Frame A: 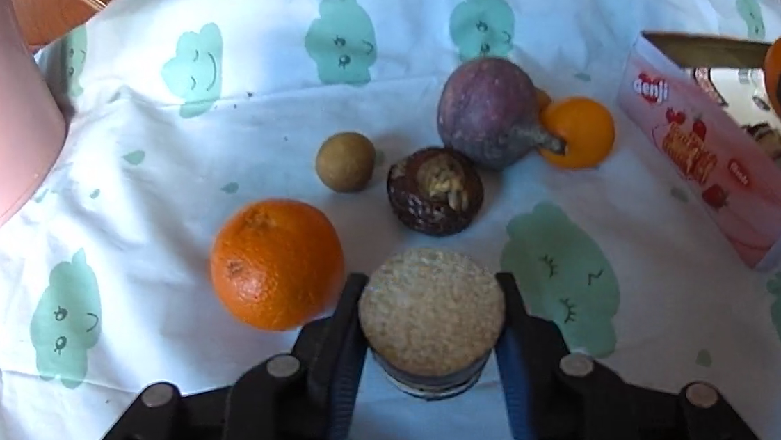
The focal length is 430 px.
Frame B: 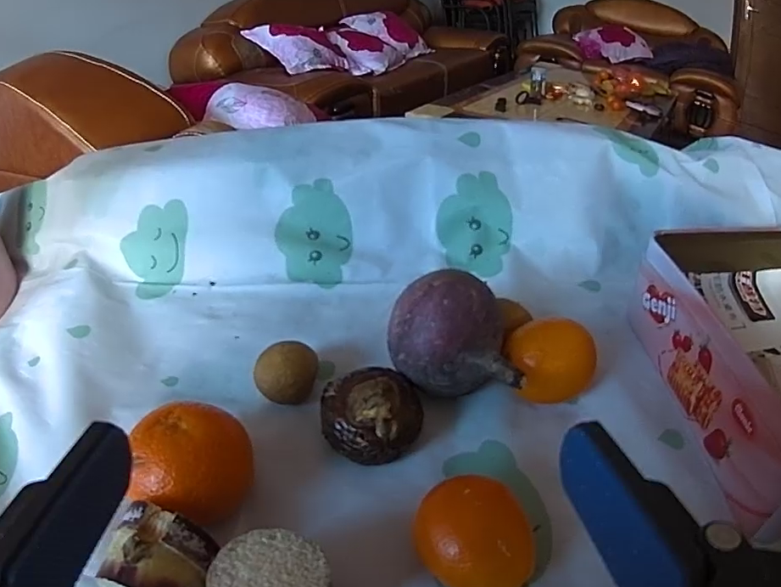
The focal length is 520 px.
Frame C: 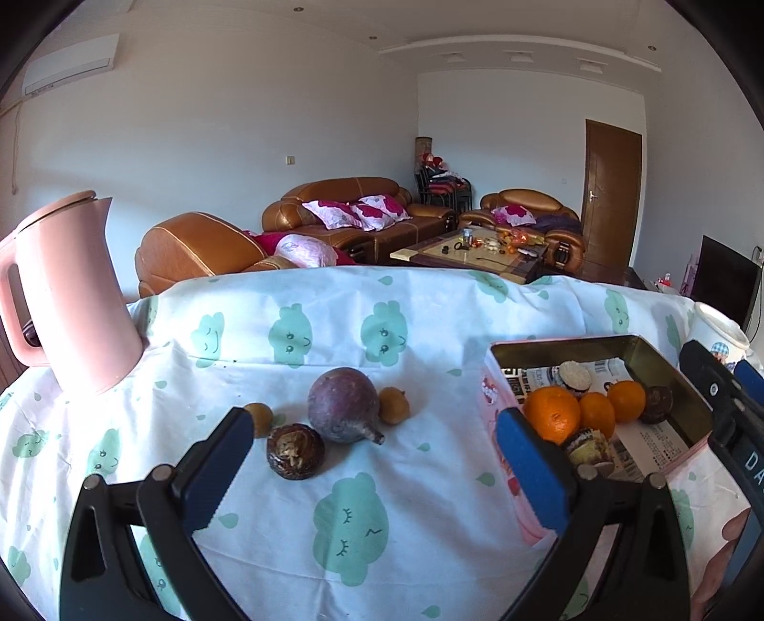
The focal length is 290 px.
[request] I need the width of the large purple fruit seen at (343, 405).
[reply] Around 5 cm
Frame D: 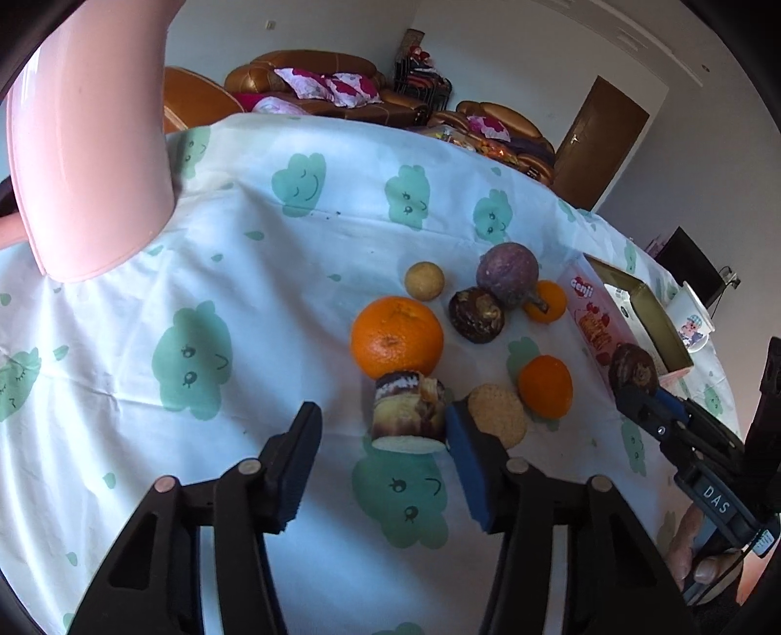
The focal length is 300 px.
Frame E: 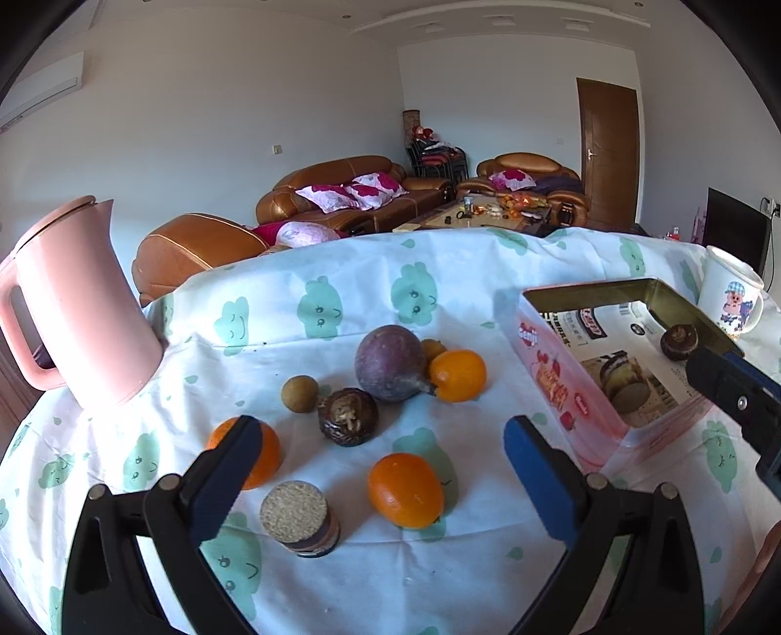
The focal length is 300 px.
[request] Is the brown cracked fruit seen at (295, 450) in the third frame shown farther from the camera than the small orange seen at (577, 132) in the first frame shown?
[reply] No
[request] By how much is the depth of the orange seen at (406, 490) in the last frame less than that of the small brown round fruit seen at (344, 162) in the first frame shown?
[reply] 5 cm
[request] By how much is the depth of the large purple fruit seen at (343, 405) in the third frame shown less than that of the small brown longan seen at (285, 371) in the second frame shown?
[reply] 3 cm
